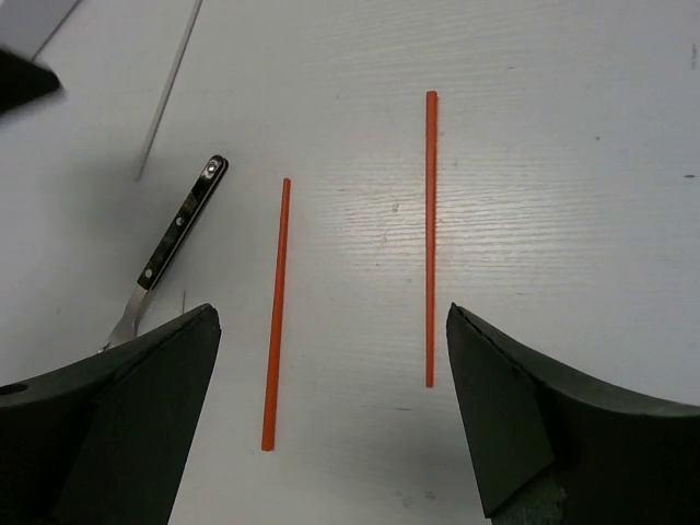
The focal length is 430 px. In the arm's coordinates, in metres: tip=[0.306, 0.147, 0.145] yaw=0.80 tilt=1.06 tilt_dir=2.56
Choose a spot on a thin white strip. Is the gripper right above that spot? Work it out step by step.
Thin white strip: at (147, 142)
Spot straight below the gripper: (405, 322)
Error right in the image ≈ -0.211 m
Error up in the image ≈ 0.145 m
Image right, in the arm's axes = (cos(yaw), sin(yaw)) = (cos(0.80), sin(0.80)) = (0.697, 0.717)
Image up, in the arm's axes = (-sin(yaw), cos(yaw)) = (-0.717, 0.697)
Move = error right × image right + error up × image up = -0.211 × (0.697, 0.717) + 0.145 × (-0.717, 0.697) = (-0.251, -0.050) m
Goal = tip + move = (0.306, 0.147) + (-0.251, -0.050) = (0.055, 0.097) m
Distance to move = √((-0.251)² + (-0.050)²) = 0.256 m
Lined up (within 0.02 m)? 0.256 ≥ 0.02, so no
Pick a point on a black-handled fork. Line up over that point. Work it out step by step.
Black-handled fork: at (125, 330)
Spot straight below the gripper: (405, 322)
Error right in the image ≈ -0.221 m
Error up in the image ≈ -0.009 m
Image right, in the arm's axes = (cos(yaw), sin(yaw)) = (cos(0.80), sin(0.80)) = (0.697, 0.717)
Image up, in the arm's axes = (-sin(yaw), cos(yaw)) = (-0.717, 0.697)
Move = error right × image right + error up × image up = -0.221 × (0.697, 0.717) + (-0.009) × (-0.717, 0.697) = (-0.148, -0.165) m
Goal = tip + move = (0.306, 0.147) + (-0.148, -0.165) = (0.158, -0.018) m
Distance to move = √((-0.148)² + (-0.165)²) = 0.222 m
Lined up before the move (within 0.02 m)? 0.222 ≥ 0.02, so no
